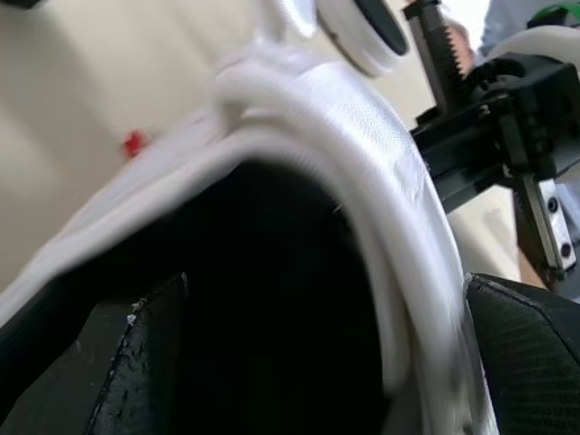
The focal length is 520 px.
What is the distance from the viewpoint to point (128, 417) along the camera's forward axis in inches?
2.58

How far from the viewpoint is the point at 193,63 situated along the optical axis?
0.215 m

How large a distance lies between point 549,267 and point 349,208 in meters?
0.152

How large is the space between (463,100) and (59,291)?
0.559 ft

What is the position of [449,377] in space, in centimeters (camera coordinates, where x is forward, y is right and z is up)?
(8.6, 2.7, -2.7)

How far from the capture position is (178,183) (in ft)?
0.274

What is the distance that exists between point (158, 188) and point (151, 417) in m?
0.036

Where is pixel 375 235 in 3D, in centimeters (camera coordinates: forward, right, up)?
(8.1, 1.3, -0.3)

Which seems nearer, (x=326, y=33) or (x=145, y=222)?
(x=145, y=222)

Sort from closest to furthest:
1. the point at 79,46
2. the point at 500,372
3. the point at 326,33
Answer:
the point at 500,372 < the point at 79,46 < the point at 326,33

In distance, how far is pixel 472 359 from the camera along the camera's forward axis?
0.090 m

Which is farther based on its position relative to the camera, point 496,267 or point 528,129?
point 496,267

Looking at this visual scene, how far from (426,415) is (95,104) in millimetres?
131

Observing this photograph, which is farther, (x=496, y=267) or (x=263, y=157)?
(x=496, y=267)

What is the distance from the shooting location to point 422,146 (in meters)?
0.190

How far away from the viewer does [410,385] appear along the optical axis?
89mm

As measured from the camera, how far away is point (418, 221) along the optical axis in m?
0.082

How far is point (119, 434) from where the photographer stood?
0.063m

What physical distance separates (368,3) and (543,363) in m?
0.333

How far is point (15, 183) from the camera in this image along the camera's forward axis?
0.125 m

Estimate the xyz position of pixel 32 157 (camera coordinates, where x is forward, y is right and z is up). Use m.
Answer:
(0.133, -0.067, 0.016)

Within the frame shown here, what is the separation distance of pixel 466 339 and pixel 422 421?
16 millimetres

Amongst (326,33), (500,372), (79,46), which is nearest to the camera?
(500,372)
